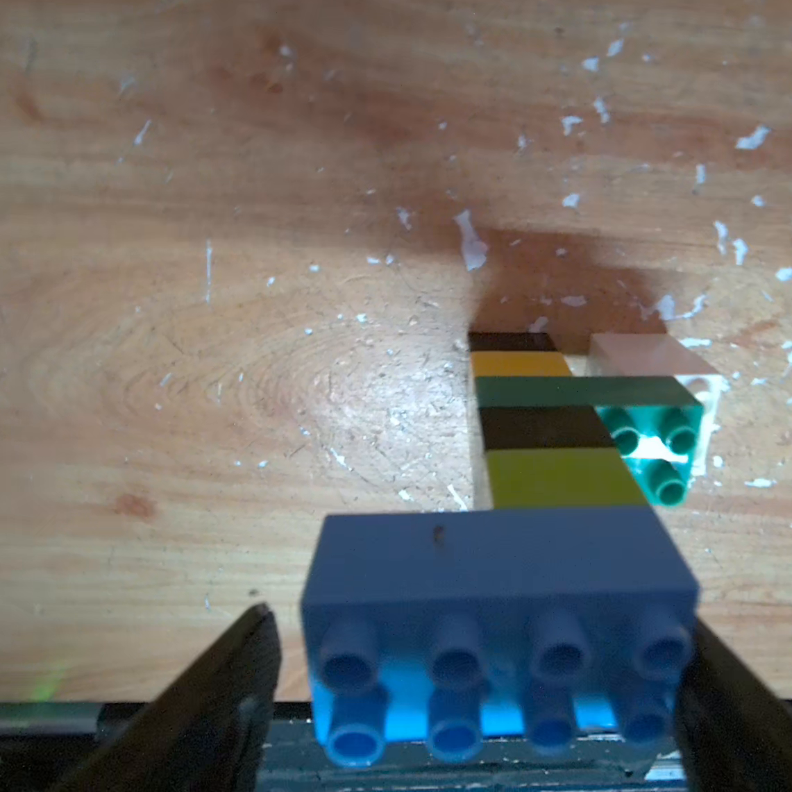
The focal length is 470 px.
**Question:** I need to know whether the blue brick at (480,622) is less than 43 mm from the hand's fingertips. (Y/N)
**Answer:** Y

